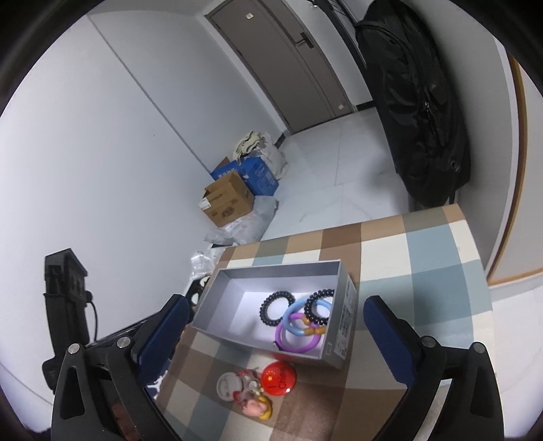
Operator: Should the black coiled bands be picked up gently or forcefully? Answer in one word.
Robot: Gently
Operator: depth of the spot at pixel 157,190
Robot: 1.02 m
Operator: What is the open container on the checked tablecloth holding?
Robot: It is holding several colourful rings and black coiled bands.
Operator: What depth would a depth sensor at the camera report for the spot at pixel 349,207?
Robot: 0.99 m
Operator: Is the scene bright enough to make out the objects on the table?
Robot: Yes, the scene is brightly lit and the objects on the table are easy to make out.
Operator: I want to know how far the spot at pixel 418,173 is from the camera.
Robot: 0.35 m
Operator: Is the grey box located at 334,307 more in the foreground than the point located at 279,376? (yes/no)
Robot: yes
